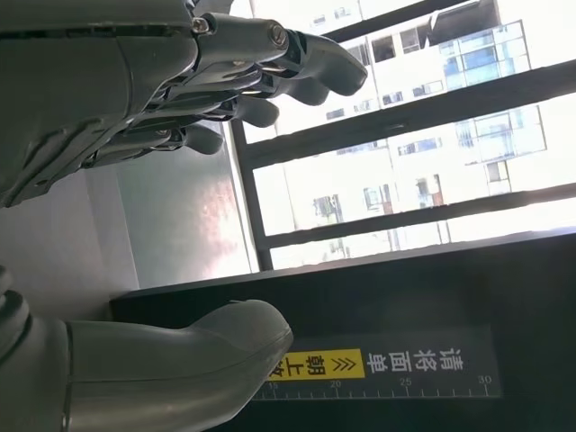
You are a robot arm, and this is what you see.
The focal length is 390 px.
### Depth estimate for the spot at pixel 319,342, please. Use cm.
about 26.5 centimetres

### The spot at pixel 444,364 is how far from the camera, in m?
about 0.245 metres

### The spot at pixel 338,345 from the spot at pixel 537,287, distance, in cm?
about 12.1 centimetres

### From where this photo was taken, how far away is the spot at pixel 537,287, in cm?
about 23.0 centimetres

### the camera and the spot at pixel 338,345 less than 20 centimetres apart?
no

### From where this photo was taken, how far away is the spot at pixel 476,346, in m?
about 0.240 metres

